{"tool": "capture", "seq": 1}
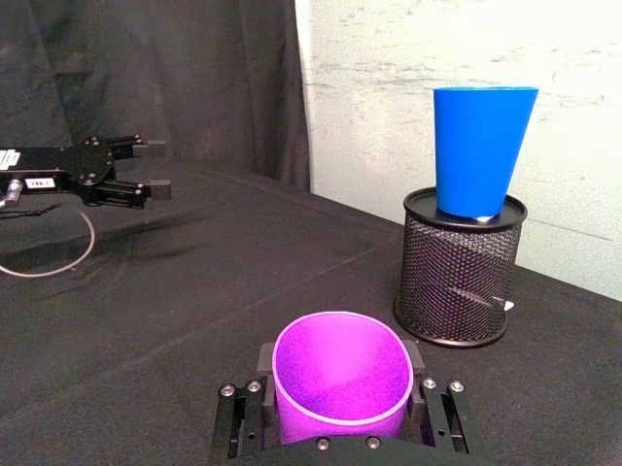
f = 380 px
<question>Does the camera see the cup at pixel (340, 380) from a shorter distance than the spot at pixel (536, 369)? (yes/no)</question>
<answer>Yes</answer>
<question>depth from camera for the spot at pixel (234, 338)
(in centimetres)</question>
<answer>30</answer>
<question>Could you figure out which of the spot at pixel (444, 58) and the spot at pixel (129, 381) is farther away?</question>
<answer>spot at pixel (444, 58)</answer>
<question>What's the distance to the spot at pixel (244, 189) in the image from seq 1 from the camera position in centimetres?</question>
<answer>67</answer>
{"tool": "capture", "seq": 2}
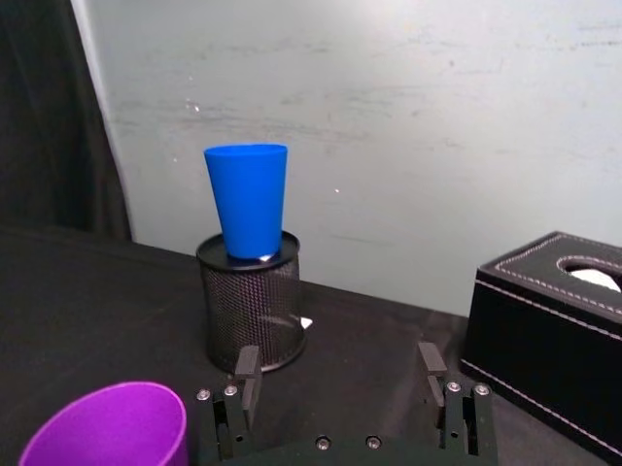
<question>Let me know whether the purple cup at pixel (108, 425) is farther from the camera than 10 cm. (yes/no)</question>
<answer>Yes</answer>
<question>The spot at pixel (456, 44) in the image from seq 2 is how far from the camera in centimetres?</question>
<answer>54</answer>
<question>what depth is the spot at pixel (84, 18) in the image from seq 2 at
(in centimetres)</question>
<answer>87</answer>
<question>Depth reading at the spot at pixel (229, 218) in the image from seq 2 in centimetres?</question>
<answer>28</answer>
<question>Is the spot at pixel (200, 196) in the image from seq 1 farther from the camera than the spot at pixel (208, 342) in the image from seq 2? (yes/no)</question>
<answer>Yes</answer>
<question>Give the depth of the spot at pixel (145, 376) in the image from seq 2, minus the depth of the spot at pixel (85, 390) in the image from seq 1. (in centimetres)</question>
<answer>6</answer>
